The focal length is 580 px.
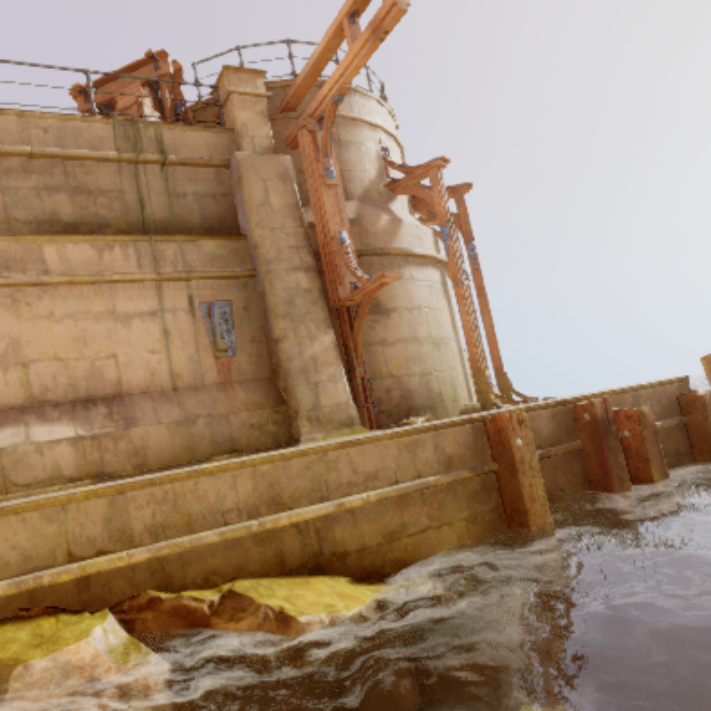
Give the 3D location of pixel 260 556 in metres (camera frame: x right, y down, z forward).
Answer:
(-1.02, 2.16, 6.01)

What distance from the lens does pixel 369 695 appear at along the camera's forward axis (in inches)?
214

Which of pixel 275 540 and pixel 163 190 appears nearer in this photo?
pixel 275 540

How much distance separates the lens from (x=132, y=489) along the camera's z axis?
5.50m

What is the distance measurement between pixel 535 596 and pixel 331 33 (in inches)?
350

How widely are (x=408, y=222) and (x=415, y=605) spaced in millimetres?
7612

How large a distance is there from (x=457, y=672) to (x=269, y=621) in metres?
1.96

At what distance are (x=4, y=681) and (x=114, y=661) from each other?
825 millimetres

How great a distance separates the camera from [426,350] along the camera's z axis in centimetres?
1105

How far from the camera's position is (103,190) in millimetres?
9087

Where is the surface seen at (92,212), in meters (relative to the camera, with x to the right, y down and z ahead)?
(-4.16, -2.26, 8.92)

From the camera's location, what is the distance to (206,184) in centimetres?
1005

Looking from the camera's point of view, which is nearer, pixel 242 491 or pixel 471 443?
pixel 242 491

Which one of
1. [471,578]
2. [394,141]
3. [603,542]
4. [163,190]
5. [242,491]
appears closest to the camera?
[242,491]

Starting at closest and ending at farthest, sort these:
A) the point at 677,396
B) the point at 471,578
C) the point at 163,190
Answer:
the point at 471,578 → the point at 163,190 → the point at 677,396

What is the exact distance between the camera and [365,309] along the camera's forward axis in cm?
961

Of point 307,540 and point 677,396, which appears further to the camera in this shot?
point 677,396

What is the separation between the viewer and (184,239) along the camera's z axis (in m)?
9.38

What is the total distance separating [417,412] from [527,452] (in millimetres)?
3093

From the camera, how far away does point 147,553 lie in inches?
210

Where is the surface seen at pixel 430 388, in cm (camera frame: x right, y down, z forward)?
(136, 64, 1088)

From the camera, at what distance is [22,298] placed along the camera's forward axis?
26.0 feet

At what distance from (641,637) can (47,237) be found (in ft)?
29.5
